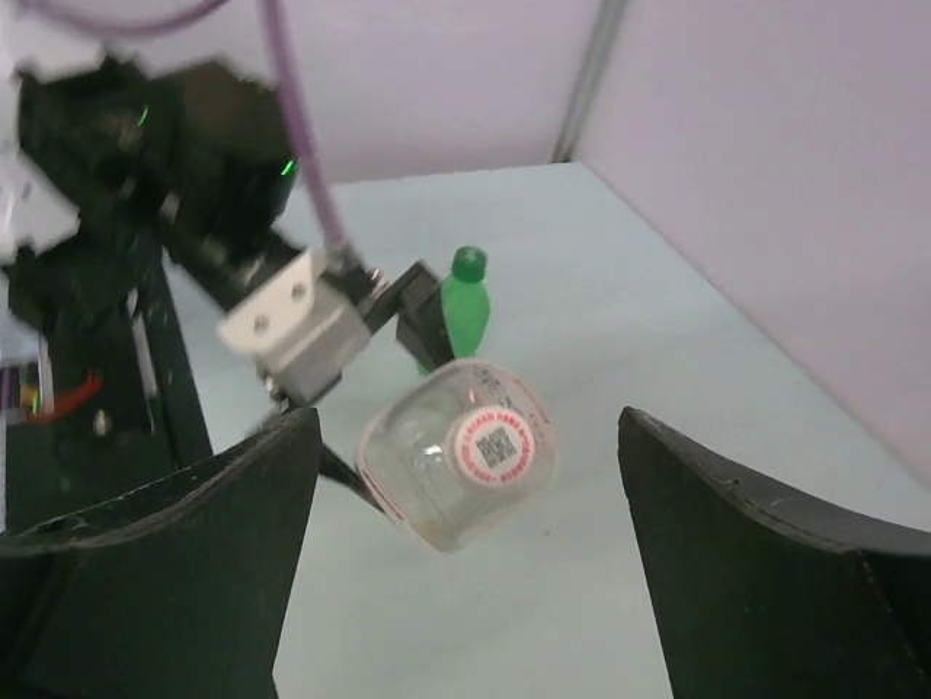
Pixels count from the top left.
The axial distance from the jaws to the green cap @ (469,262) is 29.3 cm.
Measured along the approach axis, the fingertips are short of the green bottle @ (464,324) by 27.6 cm.
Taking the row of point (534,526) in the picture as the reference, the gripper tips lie above it.
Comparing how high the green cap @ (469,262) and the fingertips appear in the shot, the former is higher.
